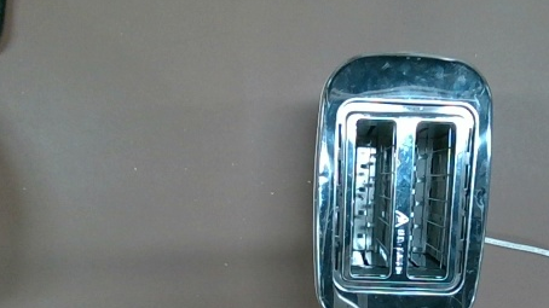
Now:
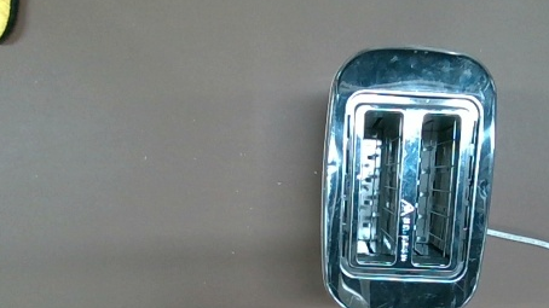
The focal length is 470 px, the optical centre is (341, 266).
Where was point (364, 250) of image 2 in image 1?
[359, 262]
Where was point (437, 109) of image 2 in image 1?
[431, 116]
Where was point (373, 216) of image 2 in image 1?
[367, 226]
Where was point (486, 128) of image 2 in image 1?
[482, 135]
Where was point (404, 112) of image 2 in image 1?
[397, 121]
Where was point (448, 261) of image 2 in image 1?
[444, 273]
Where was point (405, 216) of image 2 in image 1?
[400, 228]
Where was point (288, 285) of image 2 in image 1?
[282, 297]
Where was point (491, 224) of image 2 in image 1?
[489, 232]
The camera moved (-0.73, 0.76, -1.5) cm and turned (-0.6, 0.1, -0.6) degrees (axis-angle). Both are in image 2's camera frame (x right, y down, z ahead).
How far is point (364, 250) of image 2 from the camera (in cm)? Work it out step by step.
Match in image 1: (359, 262)
Lens distortion: small
Corrected for the turn = (359, 262) rotated by (0.6, -0.1, 0.6) degrees = (358, 257)
Shift in y = 257 - 250 = 7 px, too small to triangulate
Depth: about 51.8 cm
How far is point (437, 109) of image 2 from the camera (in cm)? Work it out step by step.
Match in image 1: (431, 116)
Lens distortion: small
Corrected for the turn = (431, 116) rotated by (0.6, -0.1, 0.6) degrees = (432, 112)
Shift in x = 432 - 437 = -5 px, too small to triangulate
Depth: about 41.7 cm
